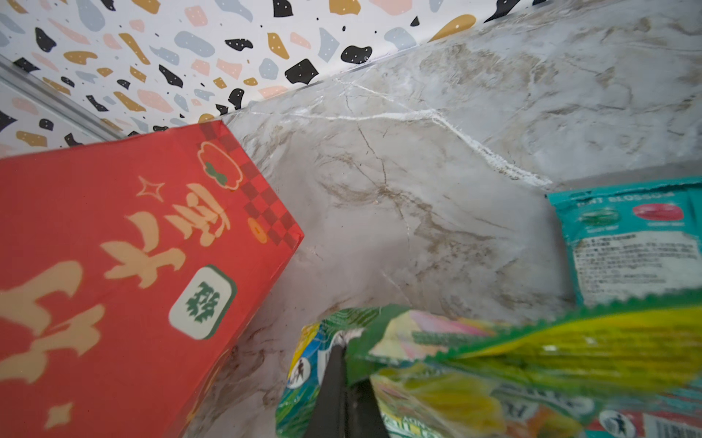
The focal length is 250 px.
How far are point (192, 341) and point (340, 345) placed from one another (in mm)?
73

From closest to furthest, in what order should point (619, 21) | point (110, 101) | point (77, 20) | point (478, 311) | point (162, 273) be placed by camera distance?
point (162, 273) → point (478, 311) → point (619, 21) → point (77, 20) → point (110, 101)

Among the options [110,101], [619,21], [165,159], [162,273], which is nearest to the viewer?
[162,273]

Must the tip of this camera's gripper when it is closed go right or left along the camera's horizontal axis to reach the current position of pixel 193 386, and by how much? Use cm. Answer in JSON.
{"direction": "left", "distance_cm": 6.8}

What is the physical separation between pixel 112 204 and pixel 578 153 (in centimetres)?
29.8

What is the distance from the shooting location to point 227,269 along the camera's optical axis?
0.462ft

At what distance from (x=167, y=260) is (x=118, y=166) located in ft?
0.150

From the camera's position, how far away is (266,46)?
0.382 meters

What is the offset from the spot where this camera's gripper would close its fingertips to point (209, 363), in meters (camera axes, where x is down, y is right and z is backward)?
(0.014, -0.065, -0.021)

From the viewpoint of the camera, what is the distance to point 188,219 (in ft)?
0.430

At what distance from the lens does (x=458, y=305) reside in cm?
18.3

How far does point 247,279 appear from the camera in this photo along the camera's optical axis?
150 millimetres

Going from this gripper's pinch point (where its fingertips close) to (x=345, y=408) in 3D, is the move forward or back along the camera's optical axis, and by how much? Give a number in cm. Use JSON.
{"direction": "back", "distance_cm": 2.8}

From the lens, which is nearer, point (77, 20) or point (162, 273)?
point (162, 273)

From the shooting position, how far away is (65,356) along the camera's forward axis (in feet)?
0.263

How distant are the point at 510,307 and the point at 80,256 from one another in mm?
231

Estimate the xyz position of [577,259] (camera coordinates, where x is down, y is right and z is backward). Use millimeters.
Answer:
(23, 141, -148)

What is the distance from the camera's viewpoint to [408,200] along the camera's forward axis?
23.5 centimetres

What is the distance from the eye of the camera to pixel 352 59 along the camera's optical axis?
380mm

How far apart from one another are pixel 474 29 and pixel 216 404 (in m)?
0.470

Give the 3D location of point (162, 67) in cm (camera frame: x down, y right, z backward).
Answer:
(-25.0, -32.6, -43.7)

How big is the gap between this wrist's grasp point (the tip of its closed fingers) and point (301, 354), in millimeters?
25

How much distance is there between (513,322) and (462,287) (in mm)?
36

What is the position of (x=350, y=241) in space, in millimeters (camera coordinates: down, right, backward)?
(22, 4, -243)

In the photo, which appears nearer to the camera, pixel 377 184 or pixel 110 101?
pixel 377 184

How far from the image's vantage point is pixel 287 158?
13.22 inches

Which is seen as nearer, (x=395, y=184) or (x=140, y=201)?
(x=140, y=201)
